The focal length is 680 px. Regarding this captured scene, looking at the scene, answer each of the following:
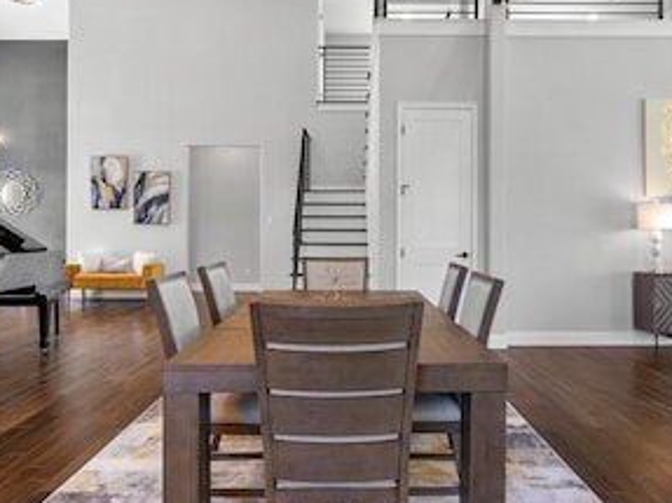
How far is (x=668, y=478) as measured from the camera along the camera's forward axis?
3.22 m

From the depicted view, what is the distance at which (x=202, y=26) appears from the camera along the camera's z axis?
1048 cm

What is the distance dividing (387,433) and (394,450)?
0.18 feet

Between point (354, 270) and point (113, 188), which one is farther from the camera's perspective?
point (113, 188)

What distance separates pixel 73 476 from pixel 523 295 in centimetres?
452

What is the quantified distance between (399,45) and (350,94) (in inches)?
214

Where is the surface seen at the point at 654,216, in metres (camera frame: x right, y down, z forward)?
(2.91, -0.33, 6.12)

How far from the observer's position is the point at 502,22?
619 cm

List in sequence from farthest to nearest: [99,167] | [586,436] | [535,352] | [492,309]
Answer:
[99,167]
[535,352]
[586,436]
[492,309]

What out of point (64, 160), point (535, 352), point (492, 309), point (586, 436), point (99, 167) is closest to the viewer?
point (492, 309)

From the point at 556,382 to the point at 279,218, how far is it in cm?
620

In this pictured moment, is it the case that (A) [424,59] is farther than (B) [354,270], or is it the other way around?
(A) [424,59]

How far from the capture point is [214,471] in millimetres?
3292

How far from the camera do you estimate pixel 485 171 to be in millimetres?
6431

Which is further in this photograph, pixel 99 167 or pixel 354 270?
pixel 99 167

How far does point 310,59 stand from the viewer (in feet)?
34.4

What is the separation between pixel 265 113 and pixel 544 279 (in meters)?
5.60

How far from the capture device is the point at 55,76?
1258 cm

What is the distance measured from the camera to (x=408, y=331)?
179 centimetres

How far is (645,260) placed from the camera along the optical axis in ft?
21.3

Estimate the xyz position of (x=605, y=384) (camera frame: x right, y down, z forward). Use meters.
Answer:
(1.99, 0.98, 5.02)

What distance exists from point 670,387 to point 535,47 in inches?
132

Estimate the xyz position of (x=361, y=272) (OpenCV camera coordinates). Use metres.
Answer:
(0.15, 0.12, 3.95)
